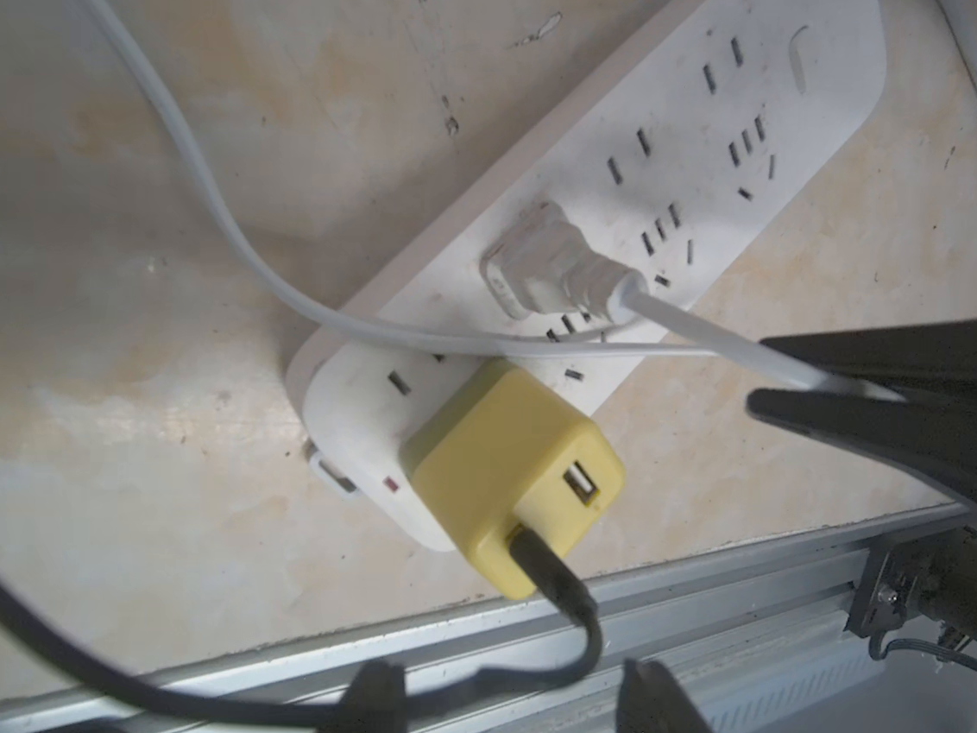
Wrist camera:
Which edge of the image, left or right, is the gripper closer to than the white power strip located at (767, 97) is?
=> left
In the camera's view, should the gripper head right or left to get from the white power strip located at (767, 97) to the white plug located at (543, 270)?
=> left
